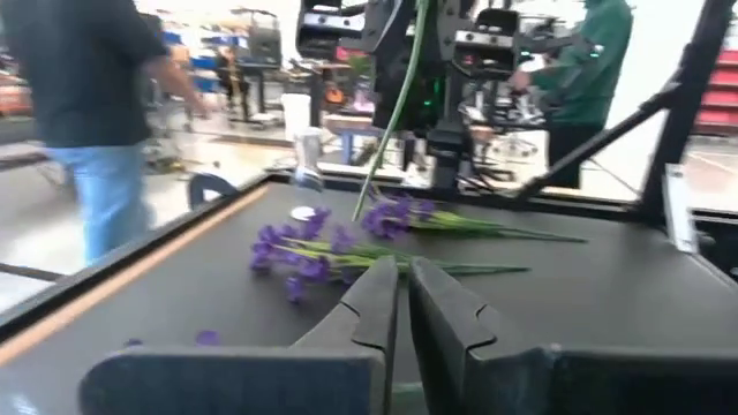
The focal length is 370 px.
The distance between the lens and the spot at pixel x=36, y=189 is 3190 millimeters.
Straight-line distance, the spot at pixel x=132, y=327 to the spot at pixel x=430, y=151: 530 millimeters.
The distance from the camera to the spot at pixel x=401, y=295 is 429 millimeters.
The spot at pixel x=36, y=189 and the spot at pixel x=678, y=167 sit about 4270 millimeters from each other.
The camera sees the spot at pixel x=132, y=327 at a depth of 364 millimeters.
